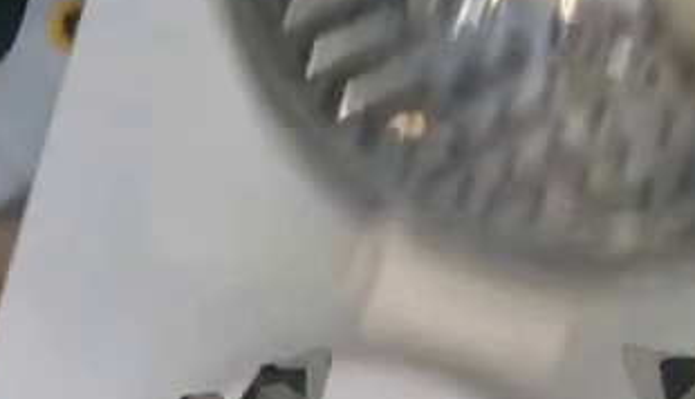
what is distance of the steamer at (397, 61) to the camera
No need to be exact.
Answer: 326 millimeters
distance from camera to the spot at (496, 137)? No need to be exact.
Answer: 326 millimeters
Estimate how far from the lens the spot at (431, 180) is. No need to be exact.
Answer: 325 millimeters
Can you tell if the spot at (666, 314) is closer to the camera than the spot at (478, 158)? (Y/N)
Answer: N
Which has the larger depth value, the spot at (236, 110) or the spot at (680, 391)?
Answer: the spot at (236, 110)
What distance is there between the spot at (680, 391) and the steamer at (397, 61)? No need to be exact.
Answer: 194 millimeters
Guess how far the spot at (77, 245) is from the lens. No need to be exact.
Answer: 471 millimeters
